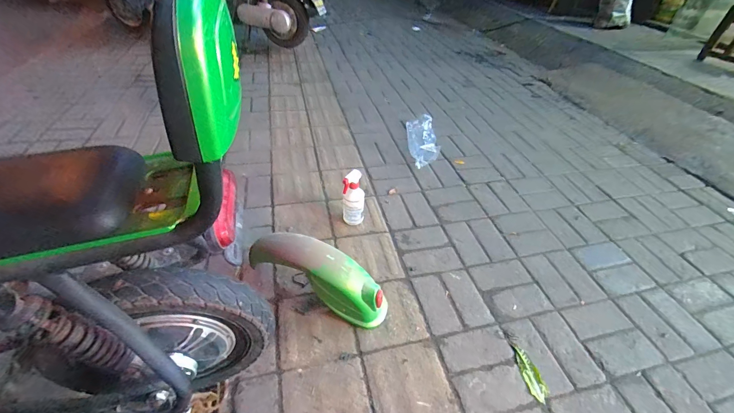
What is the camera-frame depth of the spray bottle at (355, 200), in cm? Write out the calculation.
Edges: (353, 169), (353, 225)
Actual span across the line of sight ≈ 19.2 cm
Span in the image = 225 - 169 = 56 px
Focal length ≈ 310 px
Distance = focal length * actual span / span in the image = 310 * 19.2 / 56 = 106.3 cm
